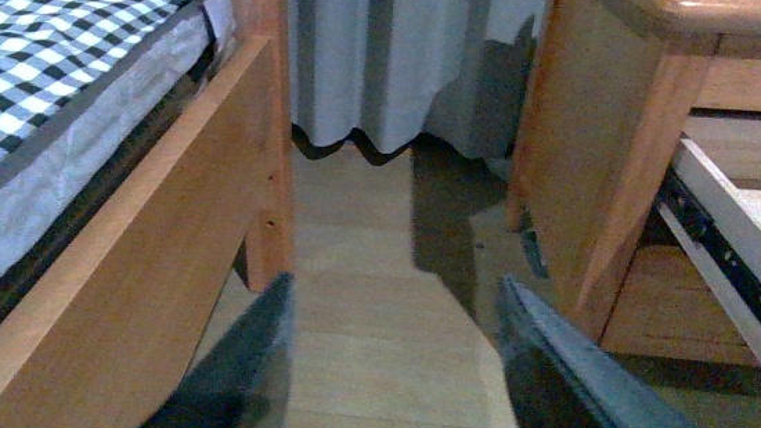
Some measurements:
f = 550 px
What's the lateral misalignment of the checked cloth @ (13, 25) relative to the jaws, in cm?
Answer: Left 18.8 centimetres
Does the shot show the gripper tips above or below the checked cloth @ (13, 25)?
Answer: Below
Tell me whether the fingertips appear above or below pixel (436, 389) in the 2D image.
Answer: Above
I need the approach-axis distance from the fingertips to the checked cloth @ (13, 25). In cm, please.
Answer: Approx. 22.2 centimetres
